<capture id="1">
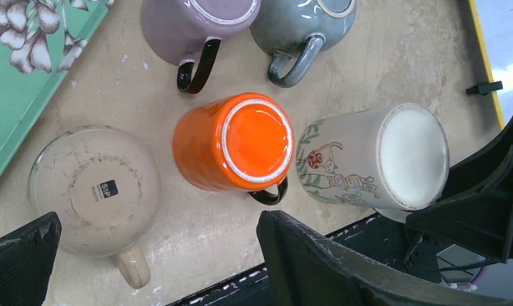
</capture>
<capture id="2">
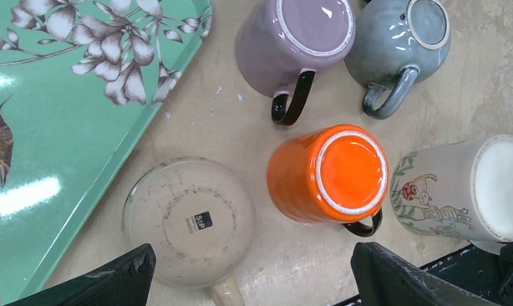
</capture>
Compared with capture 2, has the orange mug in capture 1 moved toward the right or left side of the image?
left
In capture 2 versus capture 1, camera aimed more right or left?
left
